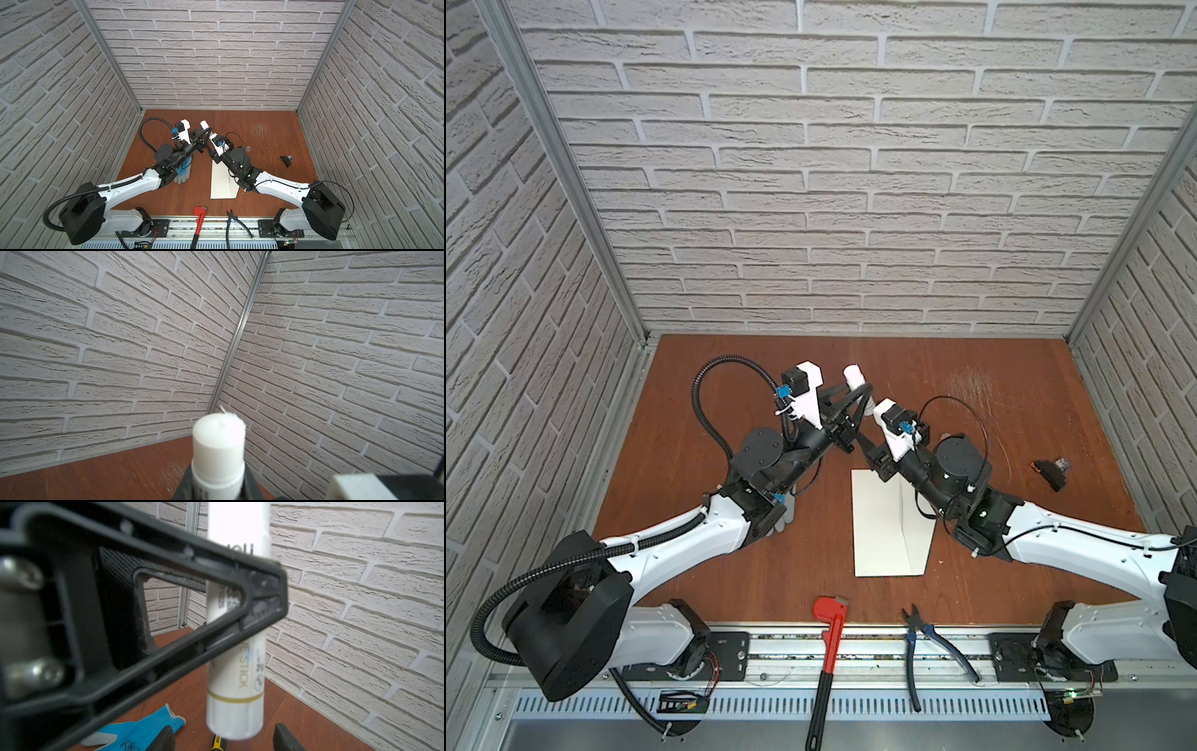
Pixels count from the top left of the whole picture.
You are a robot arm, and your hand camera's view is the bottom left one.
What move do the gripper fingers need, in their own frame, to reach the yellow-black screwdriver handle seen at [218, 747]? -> Roughly 0.008m left, 0.237m down and 0.139m forward.
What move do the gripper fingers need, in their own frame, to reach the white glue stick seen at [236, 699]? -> Roughly 0.006m right, 0.041m up and 0.016m back.
